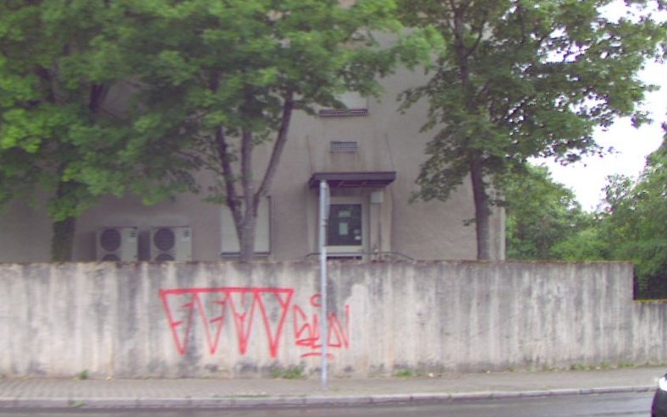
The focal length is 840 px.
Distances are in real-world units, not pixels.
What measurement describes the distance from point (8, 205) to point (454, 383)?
43.4 ft

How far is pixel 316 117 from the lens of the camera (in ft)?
74.5

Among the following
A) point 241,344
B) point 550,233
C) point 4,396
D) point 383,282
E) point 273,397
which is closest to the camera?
point 4,396

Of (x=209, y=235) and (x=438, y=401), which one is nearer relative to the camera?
(x=438, y=401)

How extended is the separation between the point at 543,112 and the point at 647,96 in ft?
9.90

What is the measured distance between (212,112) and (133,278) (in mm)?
2941

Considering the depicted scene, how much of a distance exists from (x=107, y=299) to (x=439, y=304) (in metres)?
6.18

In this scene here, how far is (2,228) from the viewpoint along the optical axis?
21.5m

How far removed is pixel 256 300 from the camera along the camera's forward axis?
14357 mm

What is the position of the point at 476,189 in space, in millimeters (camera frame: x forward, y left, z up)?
(19773, -3144, 369)

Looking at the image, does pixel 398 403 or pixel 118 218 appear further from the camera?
pixel 118 218

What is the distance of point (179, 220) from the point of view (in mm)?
22053

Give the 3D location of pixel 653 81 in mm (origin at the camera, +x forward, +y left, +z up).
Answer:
(17253, -5891, 2242)

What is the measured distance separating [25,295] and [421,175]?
10.9 metres

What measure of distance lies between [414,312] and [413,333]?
37cm

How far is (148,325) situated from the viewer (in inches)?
539

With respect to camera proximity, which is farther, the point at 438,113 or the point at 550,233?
the point at 550,233

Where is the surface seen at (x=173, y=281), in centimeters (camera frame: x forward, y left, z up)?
(1388, 270, -117)

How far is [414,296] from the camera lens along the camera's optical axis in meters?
15.7

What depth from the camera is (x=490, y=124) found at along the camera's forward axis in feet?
61.7

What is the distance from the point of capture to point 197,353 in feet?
45.7

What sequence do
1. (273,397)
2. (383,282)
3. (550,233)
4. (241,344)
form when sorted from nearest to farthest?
(273,397) → (241,344) → (383,282) → (550,233)

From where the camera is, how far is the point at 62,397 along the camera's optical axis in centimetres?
1115
